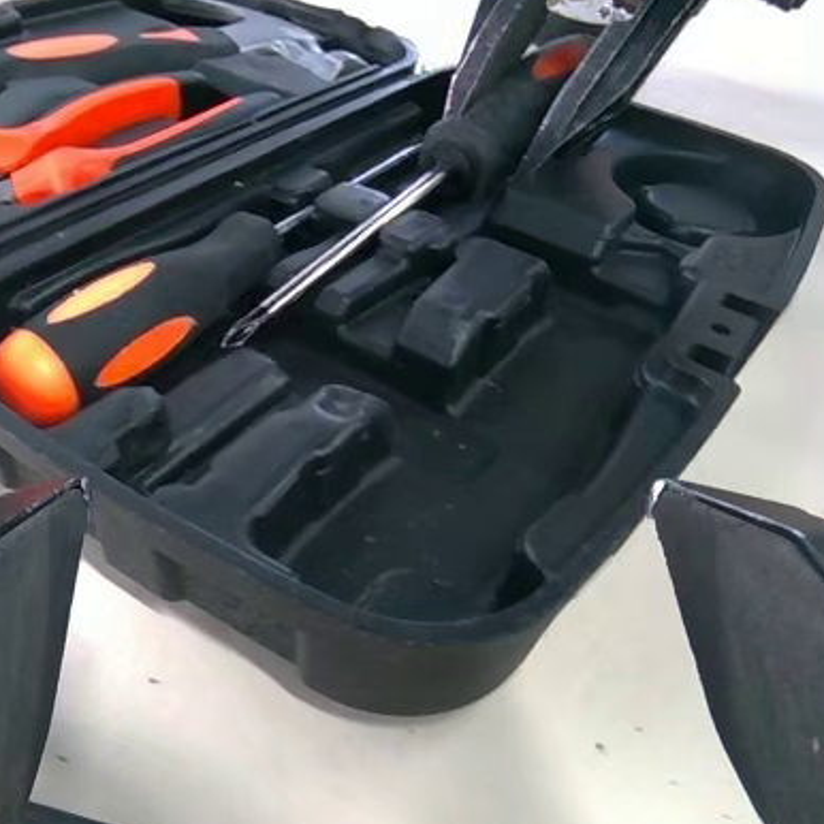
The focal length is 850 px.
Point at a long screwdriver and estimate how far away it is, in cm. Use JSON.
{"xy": [137, 314], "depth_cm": 18.5}
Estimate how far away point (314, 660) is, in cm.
13.3
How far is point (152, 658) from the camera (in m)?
0.148
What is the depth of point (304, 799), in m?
0.130
